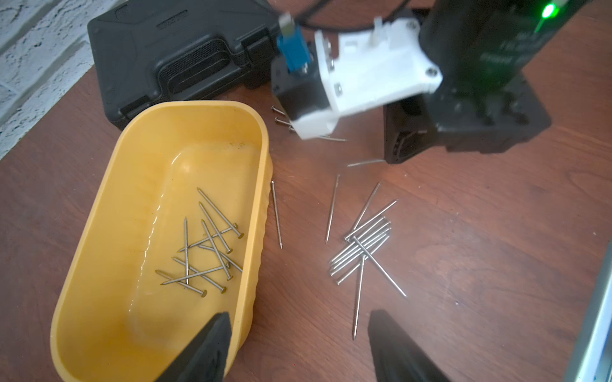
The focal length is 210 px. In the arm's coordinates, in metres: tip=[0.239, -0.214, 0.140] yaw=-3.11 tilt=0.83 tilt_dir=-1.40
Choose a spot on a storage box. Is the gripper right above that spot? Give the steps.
Storage box: at (112, 231)
Where the gripper would land: (320, 296)
Error right in the image: about -0.199 m
Error up in the image: about 0.056 m
Image right, in the arm's axes = (cos(yaw), sin(yaw)) = (cos(-3.11), sin(-3.11)) = (-1.000, -0.032)
Image up, in the arm's axes = (-sin(yaw), cos(yaw)) = (0.032, -1.000)
Move = error right * image right + error up * image up = -0.199 * (-1.000, -0.032) + 0.056 * (0.032, -1.000) = (0.201, -0.050) m
Goal = tip + move = (0.239, -0.214) + (0.201, -0.050) = (0.440, -0.264) m
Distance to move = sqrt(0.201^2 + (-0.050)^2) = 0.207 m
Lined up (within 0.02 m)? 0.207 >= 0.02, so no
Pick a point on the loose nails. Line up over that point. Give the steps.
Loose nails: at (360, 244)
Where the gripper would land: (320, 296)
Error right in the image: about 0.043 m
Error up in the image: about 0.047 m
Image right, in the arm's axes = (cos(yaw), sin(yaw)) = (cos(-3.11), sin(-3.11)) = (-1.000, -0.032)
Image up, in the arm's axes = (-sin(yaw), cos(yaw)) = (0.032, -1.000)
Move = error right * image right + error up * image up = 0.043 * (-1.000, -0.032) + 0.047 * (0.032, -1.000) = (-0.041, -0.048) m
Goal = tip + move = (0.239, -0.214) + (-0.041, -0.048) = (0.198, -0.262) m
Distance to move = sqrt((-0.041)^2 + (-0.048)^2) = 0.063 m
Lined up already (within 0.02 m)? 0.063 >= 0.02, so no
